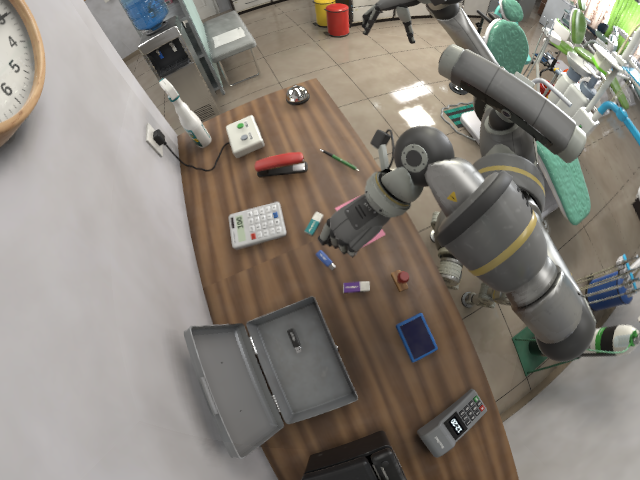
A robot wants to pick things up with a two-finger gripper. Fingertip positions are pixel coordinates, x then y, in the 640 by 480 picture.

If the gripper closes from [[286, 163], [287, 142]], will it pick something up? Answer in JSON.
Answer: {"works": false, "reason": "finger_hits_object"}

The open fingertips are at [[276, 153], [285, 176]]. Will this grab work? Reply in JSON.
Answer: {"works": true}

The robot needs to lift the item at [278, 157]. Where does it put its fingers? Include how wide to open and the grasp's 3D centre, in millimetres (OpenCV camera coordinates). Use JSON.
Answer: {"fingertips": [[277, 154], [277, 177]], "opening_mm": 81, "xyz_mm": [-119, -210, 724]}

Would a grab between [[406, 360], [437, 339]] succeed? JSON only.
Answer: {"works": true}

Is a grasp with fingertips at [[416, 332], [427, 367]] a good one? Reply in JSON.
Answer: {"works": false, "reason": "finger_hits_object"}

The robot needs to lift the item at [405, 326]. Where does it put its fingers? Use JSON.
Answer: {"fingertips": [[399, 344], [429, 321]]}

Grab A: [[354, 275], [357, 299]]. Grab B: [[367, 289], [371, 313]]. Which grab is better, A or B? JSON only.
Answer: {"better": "A", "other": "finger_hits_object"}

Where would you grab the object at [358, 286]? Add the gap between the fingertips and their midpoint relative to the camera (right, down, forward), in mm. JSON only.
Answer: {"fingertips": [[355, 277], [357, 297]], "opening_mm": 47, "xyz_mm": [85, 112, 617]}

